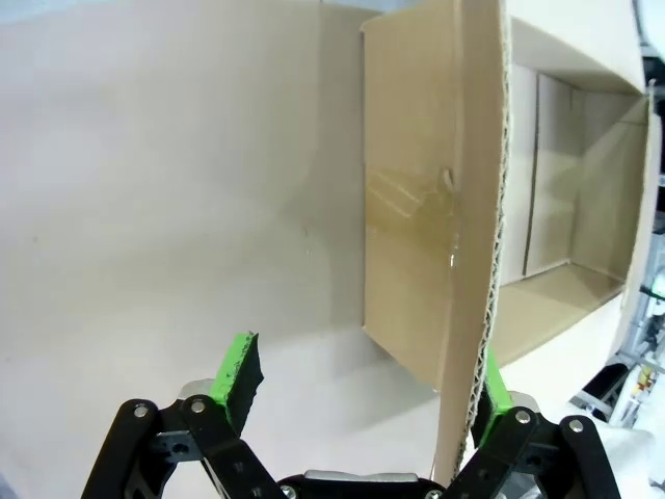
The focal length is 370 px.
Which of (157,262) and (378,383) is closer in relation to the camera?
(157,262)

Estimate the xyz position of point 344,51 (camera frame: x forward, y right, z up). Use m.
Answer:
(0.261, 0.003, 0.170)

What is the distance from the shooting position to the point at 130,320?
0.749ft

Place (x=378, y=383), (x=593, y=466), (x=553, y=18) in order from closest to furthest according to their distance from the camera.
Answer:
(x=593, y=466), (x=553, y=18), (x=378, y=383)

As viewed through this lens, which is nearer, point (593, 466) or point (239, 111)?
point (593, 466)

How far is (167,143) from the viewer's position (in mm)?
217

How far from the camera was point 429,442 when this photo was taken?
427 millimetres

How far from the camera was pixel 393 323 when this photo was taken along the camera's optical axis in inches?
10.35

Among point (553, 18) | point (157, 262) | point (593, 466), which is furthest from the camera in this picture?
point (157, 262)

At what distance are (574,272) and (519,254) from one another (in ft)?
0.300

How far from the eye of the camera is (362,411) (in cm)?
35.6

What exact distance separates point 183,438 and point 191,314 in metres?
0.175

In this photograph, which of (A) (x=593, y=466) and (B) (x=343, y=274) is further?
(B) (x=343, y=274)

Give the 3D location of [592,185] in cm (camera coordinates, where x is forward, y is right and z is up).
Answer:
(38.1, 31.0, 10.2)

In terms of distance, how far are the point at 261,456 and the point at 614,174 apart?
1.578 ft

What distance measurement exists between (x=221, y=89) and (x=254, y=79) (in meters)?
0.024

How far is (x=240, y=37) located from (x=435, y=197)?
174mm

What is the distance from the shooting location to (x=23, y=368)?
0.189 metres

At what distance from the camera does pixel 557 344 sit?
26.1cm

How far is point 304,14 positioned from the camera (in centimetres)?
23.6

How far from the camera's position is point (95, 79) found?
0.180 metres

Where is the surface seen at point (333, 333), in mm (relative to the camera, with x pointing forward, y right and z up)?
(317, -6, -55)

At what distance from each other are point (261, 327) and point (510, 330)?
0.196m
